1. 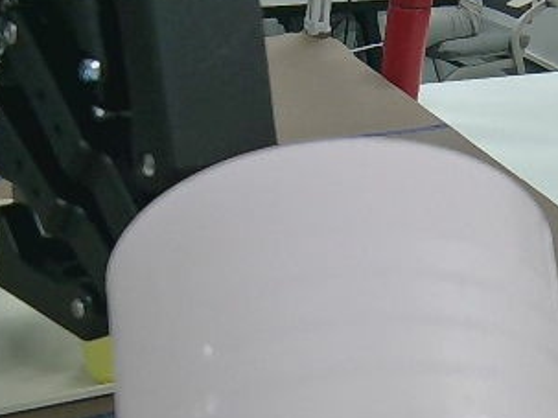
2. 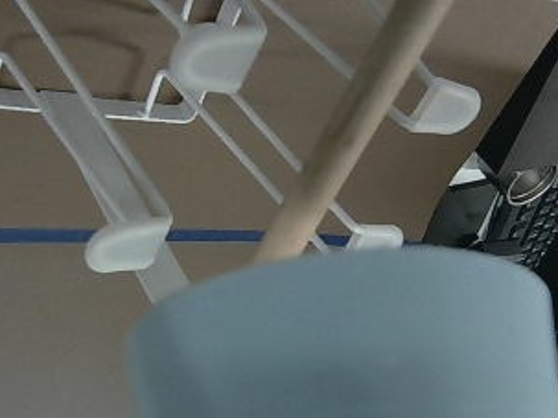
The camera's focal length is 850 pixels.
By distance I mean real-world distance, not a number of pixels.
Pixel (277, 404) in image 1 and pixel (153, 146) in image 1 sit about 72 millimetres from each other.
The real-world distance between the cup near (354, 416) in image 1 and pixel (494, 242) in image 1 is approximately 41 millimetres.
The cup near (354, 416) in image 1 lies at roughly 119 millimetres from the camera.
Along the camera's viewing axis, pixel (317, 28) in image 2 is 451 millimetres out.
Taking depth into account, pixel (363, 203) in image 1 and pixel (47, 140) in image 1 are 111 millimetres apart.
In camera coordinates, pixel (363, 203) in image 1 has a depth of 134 millimetres.
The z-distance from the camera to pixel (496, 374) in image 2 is 115 millimetres.
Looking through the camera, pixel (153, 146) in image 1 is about 175 millimetres away.
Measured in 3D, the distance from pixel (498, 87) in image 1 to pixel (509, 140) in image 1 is 241 millimetres.
